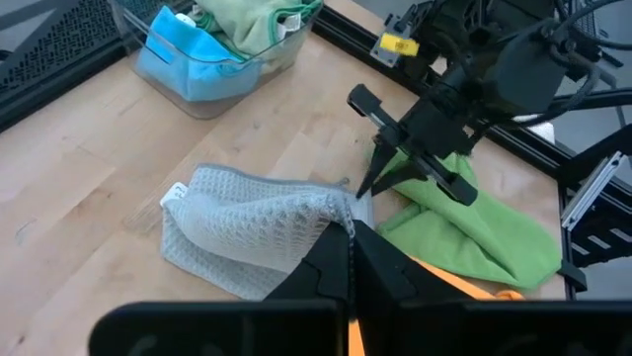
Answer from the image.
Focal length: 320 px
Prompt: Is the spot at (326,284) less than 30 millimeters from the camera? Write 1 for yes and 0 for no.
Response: 0

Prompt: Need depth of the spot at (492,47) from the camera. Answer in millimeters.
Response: 298 millimeters

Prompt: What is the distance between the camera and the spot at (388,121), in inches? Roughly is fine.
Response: 14 inches

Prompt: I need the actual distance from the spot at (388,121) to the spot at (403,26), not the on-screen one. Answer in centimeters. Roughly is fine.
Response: 41 centimeters

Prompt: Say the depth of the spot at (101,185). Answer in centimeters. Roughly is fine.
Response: 34 centimeters

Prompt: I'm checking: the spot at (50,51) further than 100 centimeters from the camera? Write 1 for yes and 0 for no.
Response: 0

